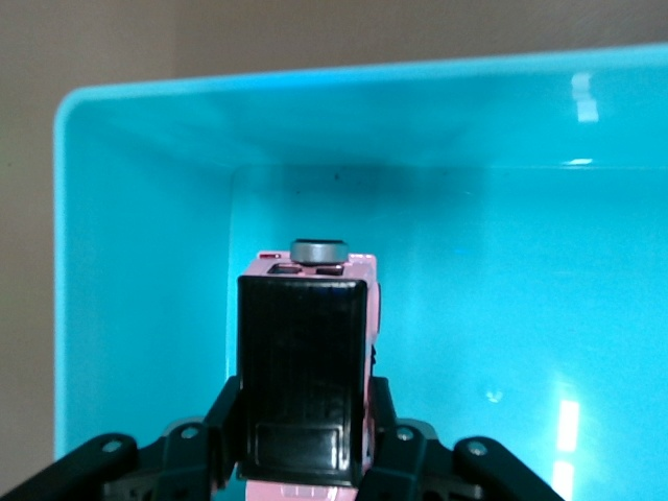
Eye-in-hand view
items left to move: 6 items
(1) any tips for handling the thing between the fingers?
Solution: grip it gently but firmly by its sides so the shiny black face doesn't get scratched and it doesn't drop.
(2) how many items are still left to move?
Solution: there are 6 items left to move.
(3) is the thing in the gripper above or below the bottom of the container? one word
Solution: above
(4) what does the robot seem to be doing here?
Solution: it seems to be moving a held item into or out of a container.
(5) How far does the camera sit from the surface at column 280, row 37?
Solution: 22.9 cm
